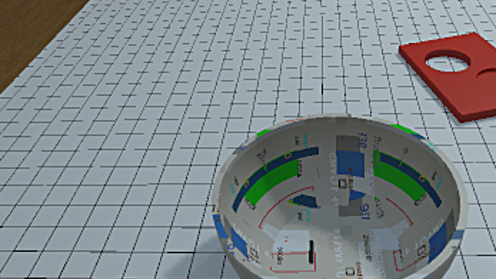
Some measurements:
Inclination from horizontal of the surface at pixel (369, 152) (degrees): 74
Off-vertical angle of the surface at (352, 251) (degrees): 90
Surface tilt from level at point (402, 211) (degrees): 52
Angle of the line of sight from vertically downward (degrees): 52
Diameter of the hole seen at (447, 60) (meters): 0.042
